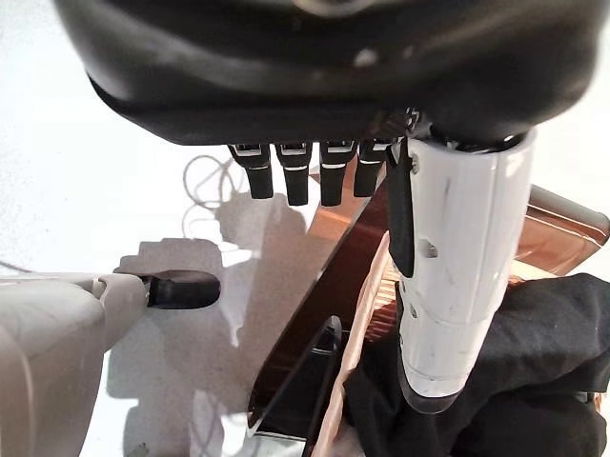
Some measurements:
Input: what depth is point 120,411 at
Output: 468 mm
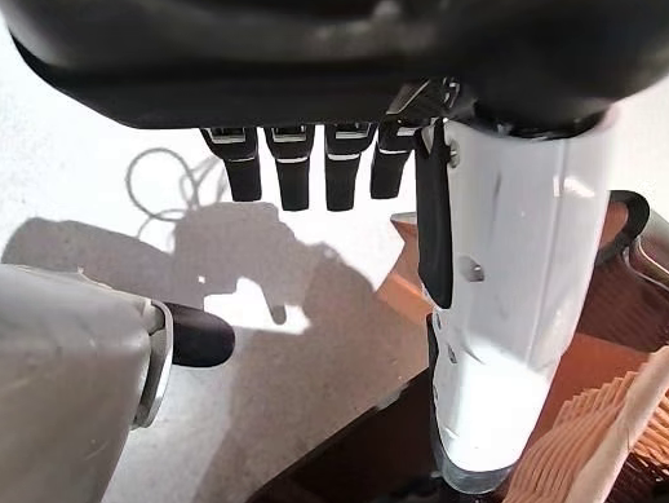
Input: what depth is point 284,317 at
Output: 516 mm
